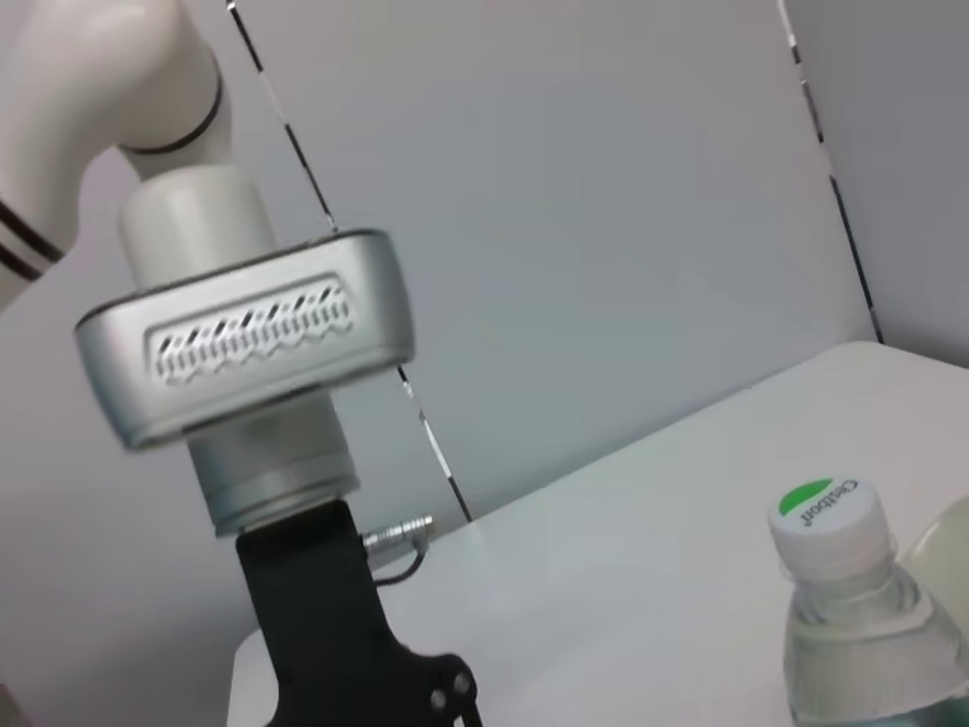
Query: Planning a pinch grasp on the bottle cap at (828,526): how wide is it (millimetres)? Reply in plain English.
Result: The real-world width of the bottle cap at (828,526) is close to 31 millimetres.
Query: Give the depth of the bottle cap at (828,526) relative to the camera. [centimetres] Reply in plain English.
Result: From the lens, the bottle cap at (828,526) is about 26.1 centimetres away.
